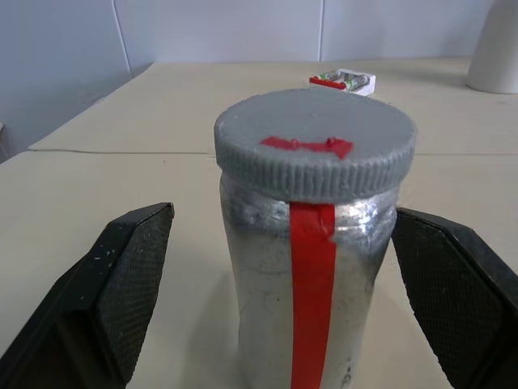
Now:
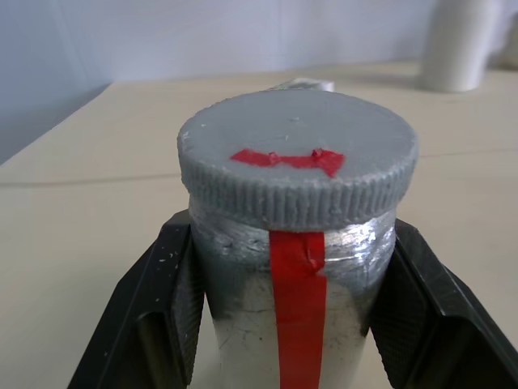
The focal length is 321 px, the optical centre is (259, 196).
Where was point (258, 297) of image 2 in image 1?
moved
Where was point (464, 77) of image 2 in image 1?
out of view
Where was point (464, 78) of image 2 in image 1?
[517, 79]
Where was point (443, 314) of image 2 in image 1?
on the gripper
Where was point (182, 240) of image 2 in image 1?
on the gripper
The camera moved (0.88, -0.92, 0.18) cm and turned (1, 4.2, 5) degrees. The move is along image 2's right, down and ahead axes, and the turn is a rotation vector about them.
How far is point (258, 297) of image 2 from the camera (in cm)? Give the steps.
Same point in image 1: it moved, so can't triangulate
Depth by eye ≈ 6.3 cm
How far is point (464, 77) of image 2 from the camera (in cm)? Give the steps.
Same point in image 1: out of view, so can't triangulate
Depth by eye ≈ 40.7 cm
